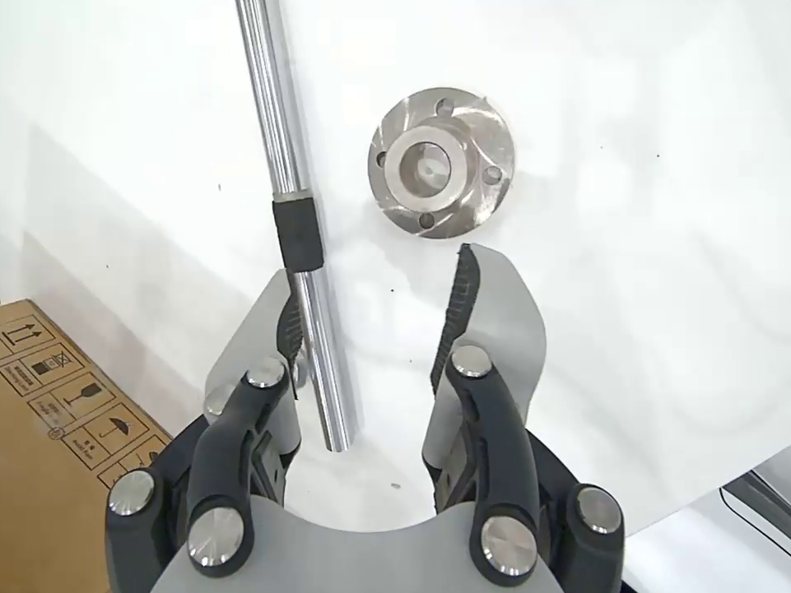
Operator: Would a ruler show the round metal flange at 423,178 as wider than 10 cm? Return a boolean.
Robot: false
